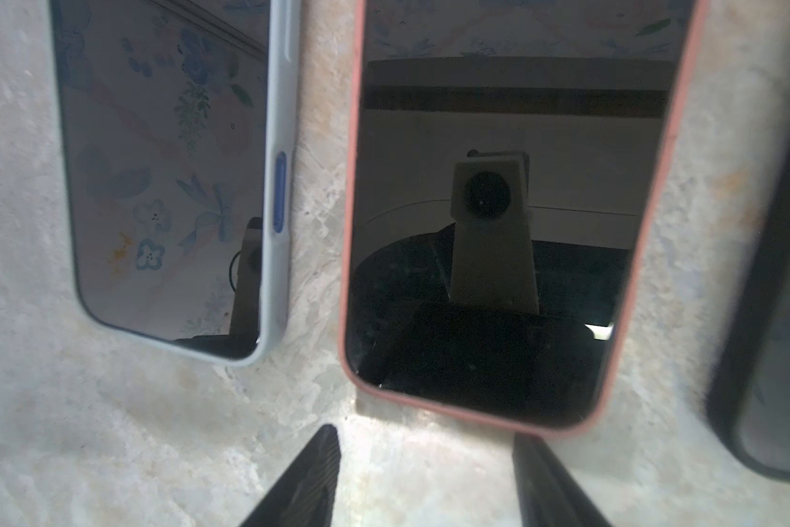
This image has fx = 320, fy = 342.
[request] How far forward of the tool tip is the phone located at x=177, y=55, along the tool axis? Use inches.
[reply] 1.5
[request] Which way, and how far, should the hand shift sideways to be centered on the phone located at x=177, y=55? Use inches. Positive means right.
[reply] -2.6
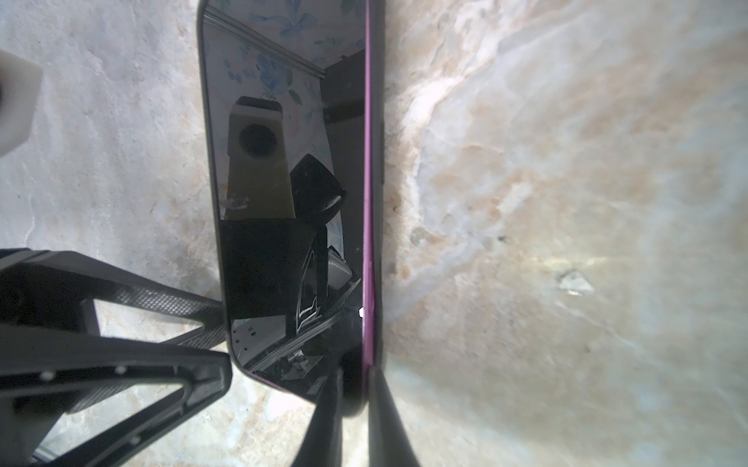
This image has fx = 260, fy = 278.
[request] How far forward of the tool tip is the phone located at x=292, y=75, along the tool axis? Use inches.
[reply] 1.9
[request] Which way, and how far, should the hand shift sideways to be centered on the phone located at x=292, y=75? Use inches. Count right as positive.
[reply] -0.8
